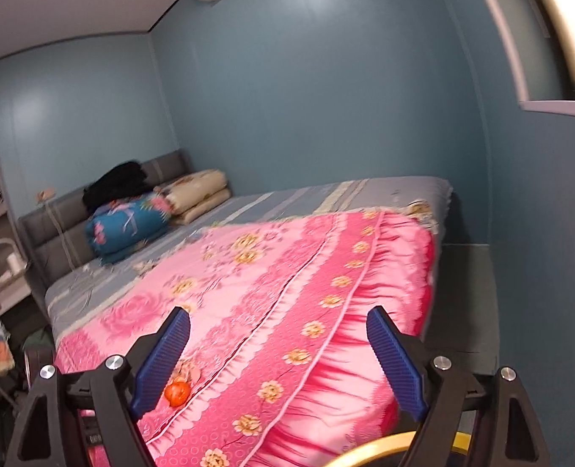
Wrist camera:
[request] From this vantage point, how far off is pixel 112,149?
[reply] Approximately 194.2 centimeters
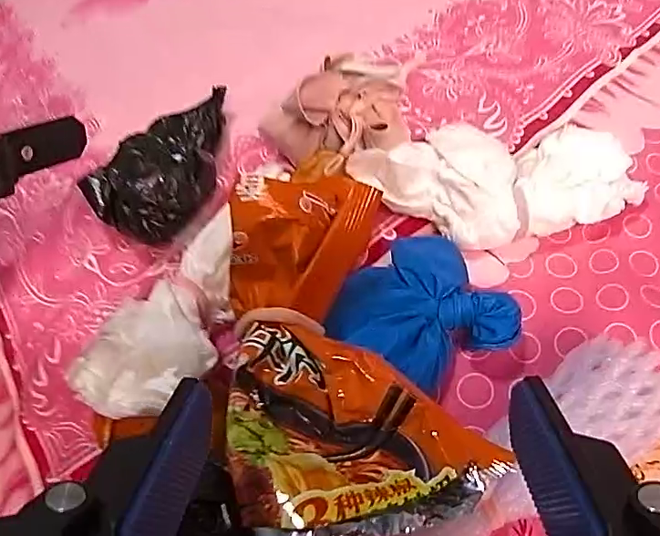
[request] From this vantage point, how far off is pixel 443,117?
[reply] Approximately 30.2 centimeters
